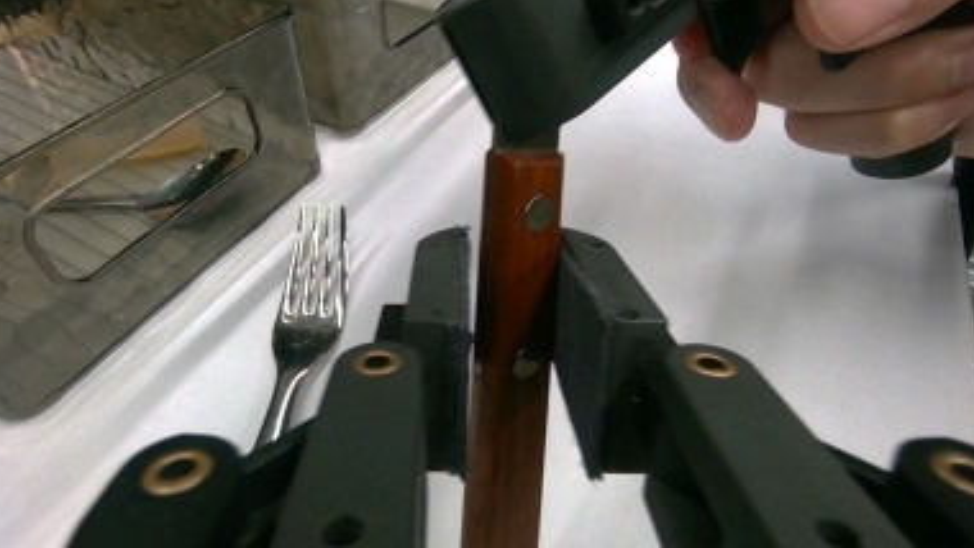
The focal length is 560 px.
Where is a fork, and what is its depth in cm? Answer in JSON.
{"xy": [306, 318], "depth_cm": 20.2}
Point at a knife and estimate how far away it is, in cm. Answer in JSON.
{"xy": [508, 318], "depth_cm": 9.0}
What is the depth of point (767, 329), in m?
0.20
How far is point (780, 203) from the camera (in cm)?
25.3
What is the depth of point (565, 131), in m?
0.29
